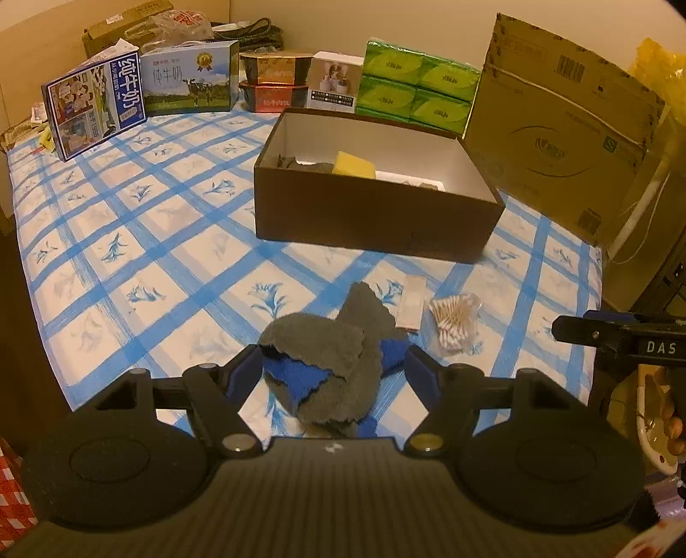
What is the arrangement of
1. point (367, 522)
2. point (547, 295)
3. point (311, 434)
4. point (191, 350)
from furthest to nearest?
point (547, 295) > point (191, 350) > point (311, 434) > point (367, 522)

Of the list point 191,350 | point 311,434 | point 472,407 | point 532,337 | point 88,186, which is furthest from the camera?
point 88,186

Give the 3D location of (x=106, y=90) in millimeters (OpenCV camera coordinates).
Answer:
(-591, -472, 570)

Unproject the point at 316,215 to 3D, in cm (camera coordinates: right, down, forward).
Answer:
(-2.2, -7.4, 41.8)

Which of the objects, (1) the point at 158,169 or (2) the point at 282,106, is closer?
(1) the point at 158,169

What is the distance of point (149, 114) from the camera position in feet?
2.48

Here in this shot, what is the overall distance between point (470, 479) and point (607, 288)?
878 millimetres

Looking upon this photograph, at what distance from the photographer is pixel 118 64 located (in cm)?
55.7

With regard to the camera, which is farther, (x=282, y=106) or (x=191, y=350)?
(x=282, y=106)

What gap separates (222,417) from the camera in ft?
0.23

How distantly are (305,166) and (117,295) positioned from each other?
1.324 feet

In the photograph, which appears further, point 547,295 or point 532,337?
point 547,295

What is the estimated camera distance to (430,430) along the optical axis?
6.5 cm

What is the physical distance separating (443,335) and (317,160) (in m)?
0.42

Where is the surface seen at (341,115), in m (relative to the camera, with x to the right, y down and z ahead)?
(0.015, -0.288, 0.541)

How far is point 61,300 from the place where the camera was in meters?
0.33

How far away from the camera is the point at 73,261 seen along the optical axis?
1.221 ft

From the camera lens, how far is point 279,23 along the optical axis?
1.26 m

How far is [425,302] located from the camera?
1.339ft

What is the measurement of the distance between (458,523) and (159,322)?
375 mm

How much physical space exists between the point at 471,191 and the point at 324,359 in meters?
0.38

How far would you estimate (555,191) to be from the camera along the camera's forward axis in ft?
1.86

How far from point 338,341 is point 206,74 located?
0.81 m
